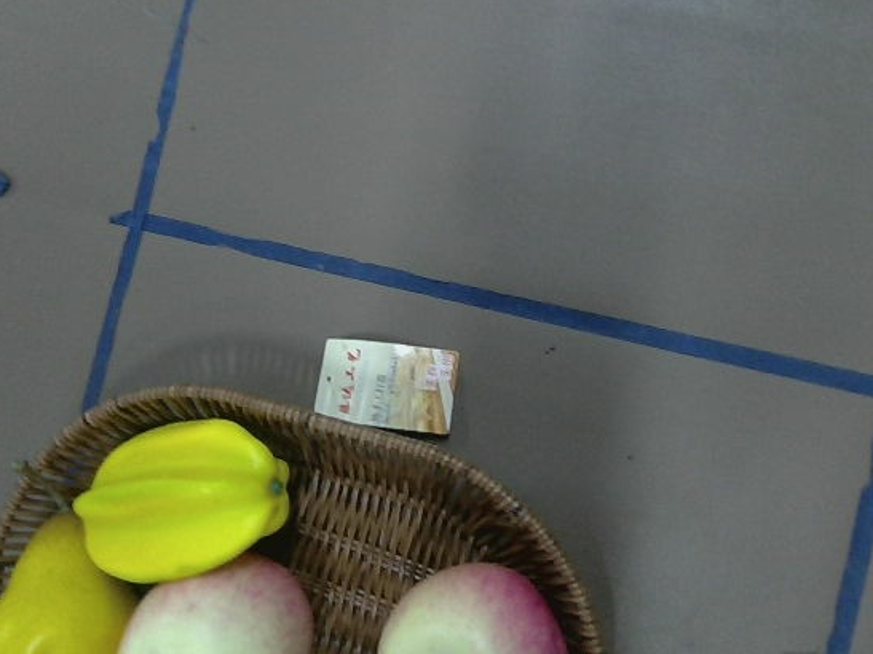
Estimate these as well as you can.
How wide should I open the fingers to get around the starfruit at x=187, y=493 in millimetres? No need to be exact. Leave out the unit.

92

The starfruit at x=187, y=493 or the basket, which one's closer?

starfruit

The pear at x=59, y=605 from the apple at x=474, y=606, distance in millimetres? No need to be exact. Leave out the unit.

190

